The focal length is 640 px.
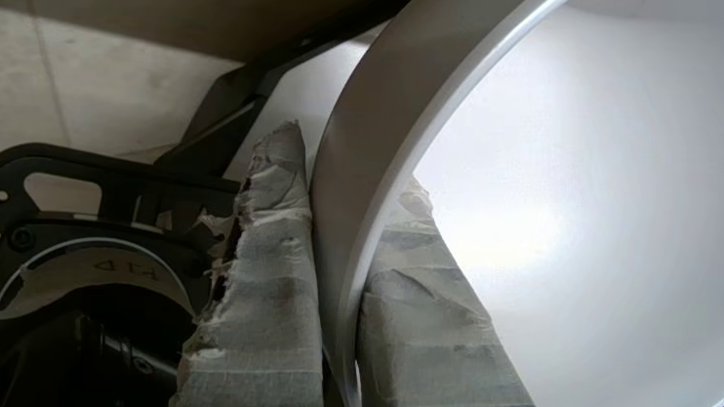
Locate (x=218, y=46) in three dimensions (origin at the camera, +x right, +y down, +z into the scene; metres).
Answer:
(-0.162, -0.176, 0.695)

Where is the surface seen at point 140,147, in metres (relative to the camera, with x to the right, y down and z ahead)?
(-0.258, -0.065, 0.713)

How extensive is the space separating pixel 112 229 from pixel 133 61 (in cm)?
45.4

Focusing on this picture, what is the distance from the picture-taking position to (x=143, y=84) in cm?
68.4

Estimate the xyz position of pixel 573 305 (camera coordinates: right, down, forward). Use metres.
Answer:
(0.048, 0.023, 0.155)

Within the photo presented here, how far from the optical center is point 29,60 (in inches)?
24.85

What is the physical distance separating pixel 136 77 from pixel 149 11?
0.07 meters

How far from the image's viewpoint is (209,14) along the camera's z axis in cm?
67.8

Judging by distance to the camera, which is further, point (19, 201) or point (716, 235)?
point (19, 201)

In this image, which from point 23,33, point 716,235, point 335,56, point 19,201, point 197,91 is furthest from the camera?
point 197,91

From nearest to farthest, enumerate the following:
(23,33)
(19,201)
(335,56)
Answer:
(19,201)
(335,56)
(23,33)

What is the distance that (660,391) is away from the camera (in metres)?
0.15

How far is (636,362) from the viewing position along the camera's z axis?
0.15 meters

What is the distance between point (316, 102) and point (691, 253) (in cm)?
38.0

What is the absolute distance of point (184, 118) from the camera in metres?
0.71

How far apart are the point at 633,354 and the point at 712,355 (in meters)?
0.02

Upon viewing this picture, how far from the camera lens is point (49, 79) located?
64.6cm

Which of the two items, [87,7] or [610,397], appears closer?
[610,397]

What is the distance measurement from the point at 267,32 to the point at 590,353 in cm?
61.8

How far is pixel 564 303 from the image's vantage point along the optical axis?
0.15 meters

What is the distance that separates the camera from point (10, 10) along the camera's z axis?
605 millimetres

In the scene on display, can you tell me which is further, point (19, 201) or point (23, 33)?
point (23, 33)

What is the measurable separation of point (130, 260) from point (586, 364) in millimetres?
186
